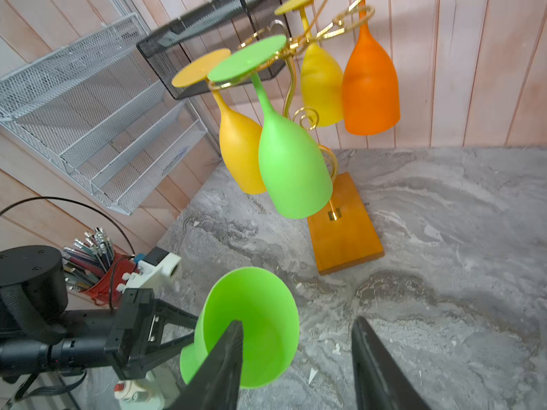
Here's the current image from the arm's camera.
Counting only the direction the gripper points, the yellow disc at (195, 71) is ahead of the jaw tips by 24 cm.
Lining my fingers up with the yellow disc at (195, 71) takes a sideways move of 12 cm left.
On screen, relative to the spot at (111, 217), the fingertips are lower.
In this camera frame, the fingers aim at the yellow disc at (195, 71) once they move up.
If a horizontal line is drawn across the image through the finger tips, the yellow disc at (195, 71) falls above it.
